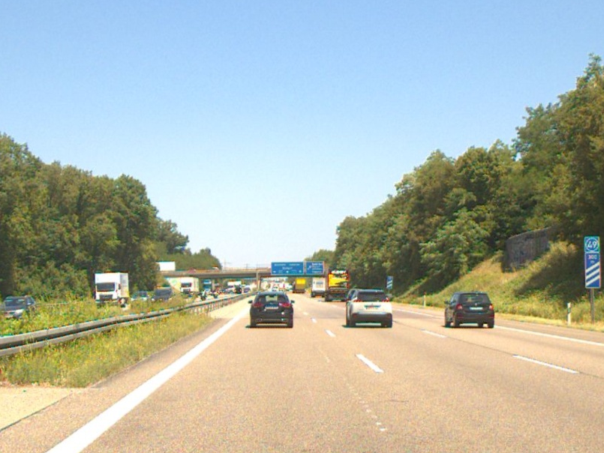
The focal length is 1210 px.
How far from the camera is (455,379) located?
21.3 metres

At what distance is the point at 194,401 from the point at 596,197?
56186 mm

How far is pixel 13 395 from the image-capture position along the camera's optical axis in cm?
1724

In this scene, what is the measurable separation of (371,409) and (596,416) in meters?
2.87

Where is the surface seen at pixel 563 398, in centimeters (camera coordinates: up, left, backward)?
(-233, -371, -1713)

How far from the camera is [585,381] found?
20.6 meters

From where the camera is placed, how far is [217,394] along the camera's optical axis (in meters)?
17.7

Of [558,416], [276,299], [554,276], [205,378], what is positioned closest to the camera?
[558,416]

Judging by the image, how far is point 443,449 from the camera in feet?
38.2

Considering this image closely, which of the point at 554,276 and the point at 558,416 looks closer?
the point at 558,416

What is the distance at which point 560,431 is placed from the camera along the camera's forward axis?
1315cm

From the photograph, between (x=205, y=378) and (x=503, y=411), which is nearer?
(x=503, y=411)

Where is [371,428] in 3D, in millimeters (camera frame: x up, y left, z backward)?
(-2131, -765, -13312)

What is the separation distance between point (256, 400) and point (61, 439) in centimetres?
470

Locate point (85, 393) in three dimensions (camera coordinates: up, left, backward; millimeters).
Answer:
(-2343, 3177, -17737)

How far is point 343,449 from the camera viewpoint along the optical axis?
11608mm

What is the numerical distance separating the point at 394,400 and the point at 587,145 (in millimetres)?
62584

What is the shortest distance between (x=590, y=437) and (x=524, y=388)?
244 inches

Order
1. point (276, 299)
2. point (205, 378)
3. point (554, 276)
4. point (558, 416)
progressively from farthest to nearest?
point (554, 276) → point (276, 299) → point (205, 378) → point (558, 416)

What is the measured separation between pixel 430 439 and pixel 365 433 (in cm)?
77

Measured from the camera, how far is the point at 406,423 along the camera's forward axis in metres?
13.9

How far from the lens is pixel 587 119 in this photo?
76.7 metres
